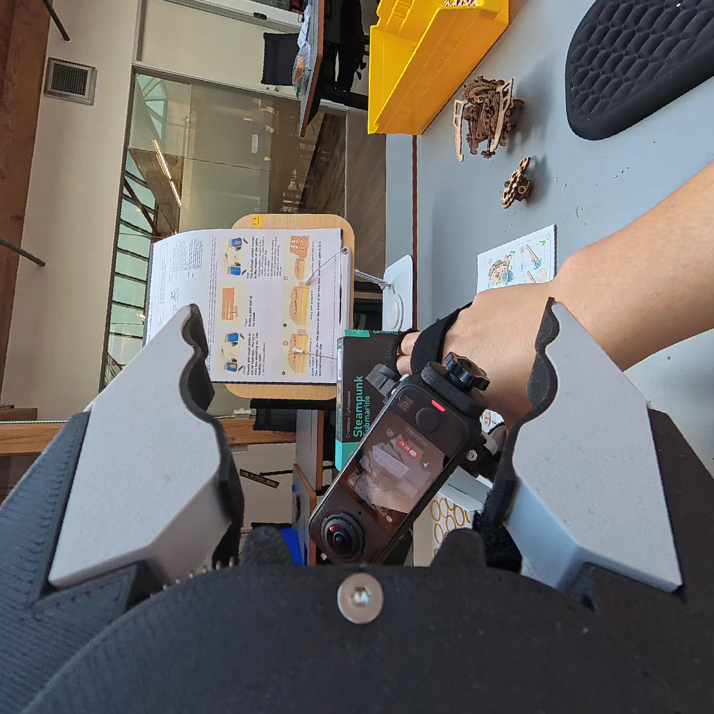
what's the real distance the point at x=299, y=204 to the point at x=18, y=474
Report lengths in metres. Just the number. 4.13
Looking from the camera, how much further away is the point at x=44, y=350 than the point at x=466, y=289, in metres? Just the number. 3.23
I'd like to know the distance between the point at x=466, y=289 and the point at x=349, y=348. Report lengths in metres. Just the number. 0.19
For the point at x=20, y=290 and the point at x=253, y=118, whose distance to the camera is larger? point at x=253, y=118
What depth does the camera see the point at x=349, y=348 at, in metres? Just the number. 0.55
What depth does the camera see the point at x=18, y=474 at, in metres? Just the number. 4.12
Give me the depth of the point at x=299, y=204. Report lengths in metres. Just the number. 4.84
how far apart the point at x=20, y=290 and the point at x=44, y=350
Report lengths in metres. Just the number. 0.62
